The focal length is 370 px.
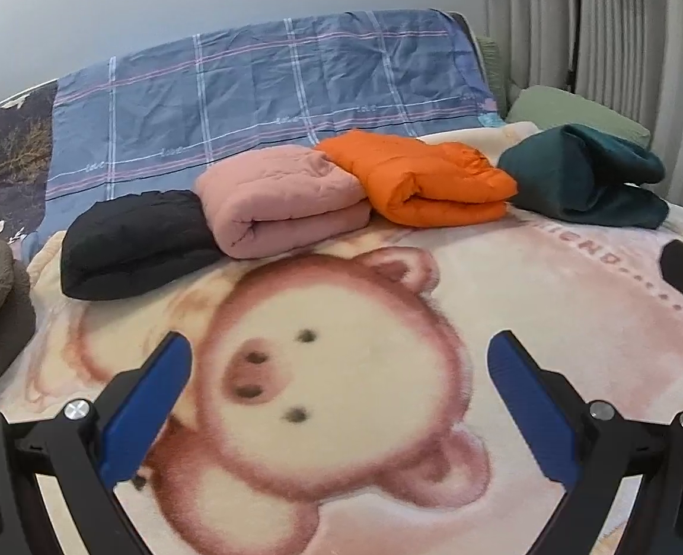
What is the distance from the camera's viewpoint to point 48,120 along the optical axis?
848 mm

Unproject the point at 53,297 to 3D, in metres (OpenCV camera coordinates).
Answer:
(-0.383, 0.041, 0.373)

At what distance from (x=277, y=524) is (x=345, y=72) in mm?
1162

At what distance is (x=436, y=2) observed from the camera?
1.146 m

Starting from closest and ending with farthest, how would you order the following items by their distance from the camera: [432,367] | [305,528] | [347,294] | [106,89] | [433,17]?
[305,528] < [432,367] < [347,294] < [106,89] < [433,17]

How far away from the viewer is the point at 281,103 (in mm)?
993

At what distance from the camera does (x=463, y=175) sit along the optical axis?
403 millimetres

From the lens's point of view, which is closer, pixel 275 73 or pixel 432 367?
pixel 432 367

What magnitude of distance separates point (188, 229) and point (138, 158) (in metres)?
0.723

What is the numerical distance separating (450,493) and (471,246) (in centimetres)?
26.5

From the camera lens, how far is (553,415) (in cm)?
7.6

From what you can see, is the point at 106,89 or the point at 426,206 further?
the point at 106,89

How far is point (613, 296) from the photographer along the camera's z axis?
0.284 meters

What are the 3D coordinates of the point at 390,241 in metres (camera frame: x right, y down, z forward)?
(0.056, -0.041, 0.409)

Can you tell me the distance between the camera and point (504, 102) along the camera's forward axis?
1230mm

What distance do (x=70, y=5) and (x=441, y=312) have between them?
155.9 centimetres

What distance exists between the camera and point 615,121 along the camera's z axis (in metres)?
0.724

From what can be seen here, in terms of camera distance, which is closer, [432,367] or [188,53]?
[432,367]

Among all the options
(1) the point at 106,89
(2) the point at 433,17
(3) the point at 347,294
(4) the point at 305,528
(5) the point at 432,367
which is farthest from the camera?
(2) the point at 433,17

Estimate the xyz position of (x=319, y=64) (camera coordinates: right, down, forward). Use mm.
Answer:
(-69, -669, 1009)

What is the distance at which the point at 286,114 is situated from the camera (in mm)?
995

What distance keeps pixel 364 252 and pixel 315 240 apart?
2.46 inches

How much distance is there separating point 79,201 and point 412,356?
3.254ft
